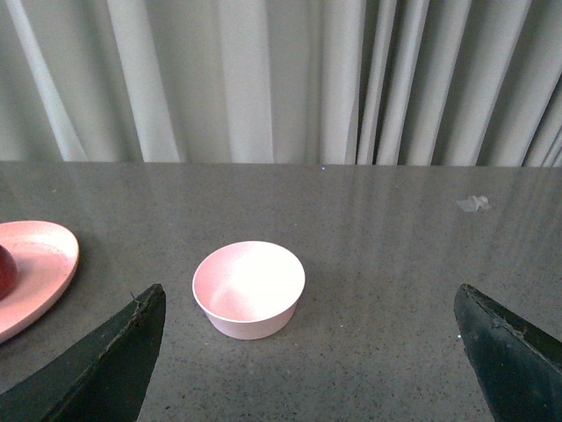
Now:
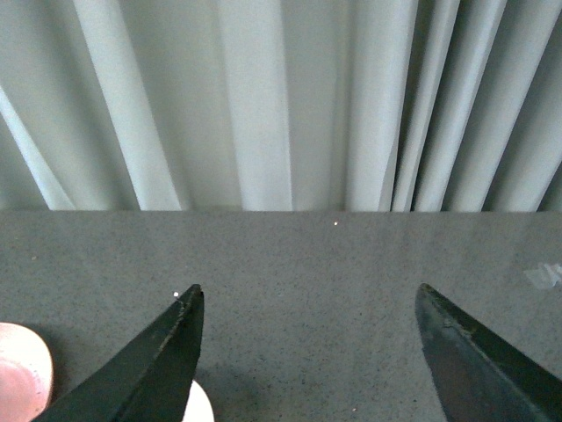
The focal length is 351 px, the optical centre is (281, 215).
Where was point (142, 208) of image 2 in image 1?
[145, 160]
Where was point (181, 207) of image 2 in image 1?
[179, 159]
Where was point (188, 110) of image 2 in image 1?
[188, 72]
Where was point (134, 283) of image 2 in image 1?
[141, 206]
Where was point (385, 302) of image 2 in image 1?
[345, 218]
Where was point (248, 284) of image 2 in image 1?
[236, 207]
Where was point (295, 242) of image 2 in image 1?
[275, 182]
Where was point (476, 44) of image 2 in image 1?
[413, 18]
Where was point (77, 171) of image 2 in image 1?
[92, 124]
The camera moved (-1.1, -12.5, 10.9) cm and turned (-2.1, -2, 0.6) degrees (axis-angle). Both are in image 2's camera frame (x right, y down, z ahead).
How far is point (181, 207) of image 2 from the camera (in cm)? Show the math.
In image 1: (179, 159)
Lens distortion: small
With the camera's turn undone = (179, 159) rotated by (2.1, 2, -0.6) degrees = (191, 147)
Shift in y = 147 - 207 = -60 px
Pixels from centre = 147 - 215 = -68 px
Depth = (focal length × move down - pixels from centre × move ahead) / shift = (351 × (-12.5) - (-68) × 10.9) / (-60) = (-4387.5 - (-741.2)) / (-60) = -3646.3 / (-60) = 60.8 cm
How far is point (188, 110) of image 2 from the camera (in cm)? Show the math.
In image 1: (188, 72)
Lens distortion: small
With the camera's turn undone = (188, 72) rotated by (2.1, 2, -0.6) degrees = (198, 59)
Shift in y = 59 - 110 = -51 px
Pixels from centre = 59 - 215 = -156 px
Depth = (focal length × move down - pixels from centre × move ahead) / shift = (351 × (-12.5) - (-156) × 10.9) / (-51) = (-4387.5 - (-1700.4)) / (-51) = -2687.1 / (-51) = 52.7 cm
